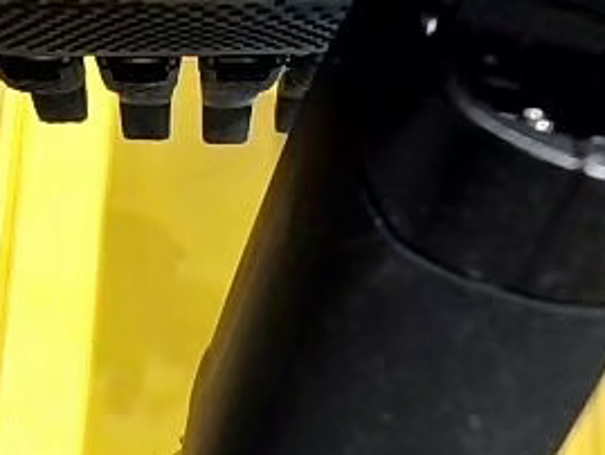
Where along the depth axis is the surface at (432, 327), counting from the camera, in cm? 7.5 centimetres
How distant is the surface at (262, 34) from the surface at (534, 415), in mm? 54 millimetres
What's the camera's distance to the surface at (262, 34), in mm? 85 millimetres
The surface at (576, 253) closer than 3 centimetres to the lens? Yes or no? no
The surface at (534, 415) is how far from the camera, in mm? 80 millimetres
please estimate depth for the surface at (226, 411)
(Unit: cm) 9.2 centimetres
